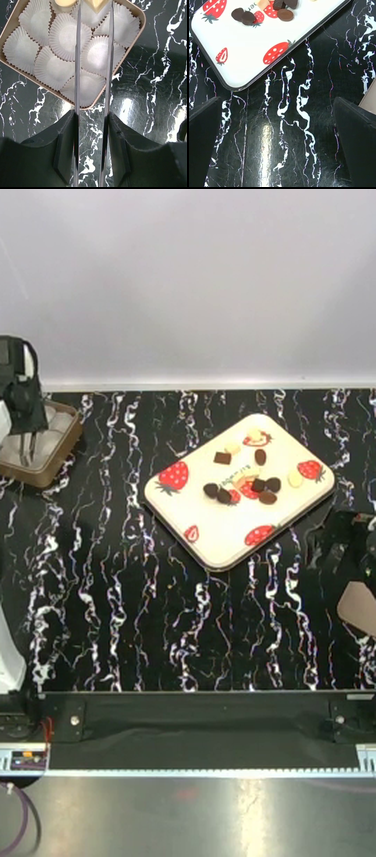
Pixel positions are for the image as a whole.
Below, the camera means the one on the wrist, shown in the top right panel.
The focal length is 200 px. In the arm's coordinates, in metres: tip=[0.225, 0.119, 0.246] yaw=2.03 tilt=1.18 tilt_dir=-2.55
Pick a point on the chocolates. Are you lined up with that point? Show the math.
Chocolates: pixel (267, 2)
Going straight down, the gripper lands at: (318, 122)
Error right in the image ~ -0.099 m
Error up in the image ~ 0.273 m
Image right, in the arm's axes = (cos(yaw), sin(yaw)) = (cos(2.03), sin(2.03)) = (-0.443, 0.896)
Image up, in the arm's axes = (-sin(yaw), cos(yaw)) = (-0.896, -0.443)
Move = error right * image right + error up * image up = -0.099 * (-0.443, 0.896) + 0.273 * (-0.896, -0.443) = (-0.201, -0.210) m
Goal = tip + move = (0.225, 0.119) + (-0.201, -0.210) = (0.024, -0.091) m
Distance to move = sqrt((-0.201)**2 + (-0.210)**2) = 0.291 m
Lined up (within 0.02 m)? 0.291 >= 0.02, so no
